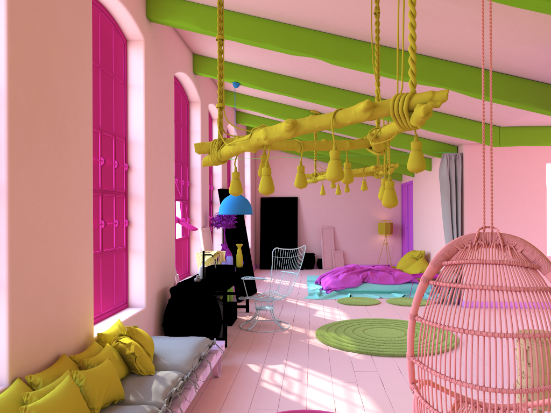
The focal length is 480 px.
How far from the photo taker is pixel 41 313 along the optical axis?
3.14 metres

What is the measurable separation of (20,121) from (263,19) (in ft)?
9.79

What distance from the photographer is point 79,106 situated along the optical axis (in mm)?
3682

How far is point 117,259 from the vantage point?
4.90 metres

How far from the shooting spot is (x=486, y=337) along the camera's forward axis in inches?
255

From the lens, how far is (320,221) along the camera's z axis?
1473 cm

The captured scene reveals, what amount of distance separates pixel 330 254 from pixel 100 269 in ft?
34.7

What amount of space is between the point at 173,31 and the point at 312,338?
4463 millimetres

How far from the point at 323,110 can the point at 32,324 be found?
6.75 metres

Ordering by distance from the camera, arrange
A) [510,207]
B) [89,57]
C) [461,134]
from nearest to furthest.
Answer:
[89,57], [461,134], [510,207]

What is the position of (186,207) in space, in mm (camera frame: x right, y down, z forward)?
(-1424, -75, 7630)

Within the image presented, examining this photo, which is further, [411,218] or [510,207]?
[411,218]

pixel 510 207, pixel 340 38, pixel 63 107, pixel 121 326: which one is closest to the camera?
pixel 63 107

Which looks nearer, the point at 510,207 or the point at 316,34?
the point at 316,34

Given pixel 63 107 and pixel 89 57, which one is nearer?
pixel 63 107

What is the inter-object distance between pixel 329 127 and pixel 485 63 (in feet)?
9.69

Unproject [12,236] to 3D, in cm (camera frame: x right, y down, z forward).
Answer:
(-157, 15, 285)

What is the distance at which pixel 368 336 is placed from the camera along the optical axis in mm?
6354

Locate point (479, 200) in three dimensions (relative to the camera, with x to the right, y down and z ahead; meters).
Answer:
(3.63, -0.20, 8.51)

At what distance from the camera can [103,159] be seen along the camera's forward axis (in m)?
4.50

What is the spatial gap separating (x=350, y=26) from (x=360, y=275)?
21.1ft

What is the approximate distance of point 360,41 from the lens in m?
4.99

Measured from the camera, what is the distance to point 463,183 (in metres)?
8.59
